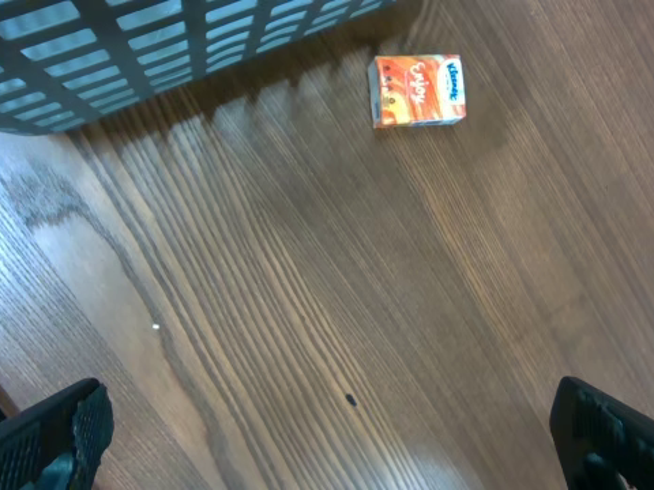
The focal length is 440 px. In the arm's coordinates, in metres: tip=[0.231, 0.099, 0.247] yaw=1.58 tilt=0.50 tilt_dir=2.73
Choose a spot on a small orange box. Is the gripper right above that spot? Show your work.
Small orange box: at (417, 82)
Spot straight below the gripper: (257, 288)
Error right in the image ≈ 0.121 m
Error up in the image ≈ 0.163 m
Image right, in the arm's axes = (cos(yaw), sin(yaw)) = (cos(1.58), sin(1.58)) = (-0.009, 1.000)
Image up, in the arm's axes = (-sin(yaw), cos(yaw)) = (-1.000, -0.009)
Move = error right · image right + error up · image up = 0.121 · (-0.009, 1.000) + 0.163 · (-1.000, -0.009) = (-0.164, 0.120) m
New position = tip + move = (0.231, 0.099) + (-0.164, 0.120) = (0.067, 0.219) m
Distance to move = √((-0.164)² + 0.120²) = 0.203 m
Lined up (within 0.02 m)? 0.203 ≥ 0.02, so no
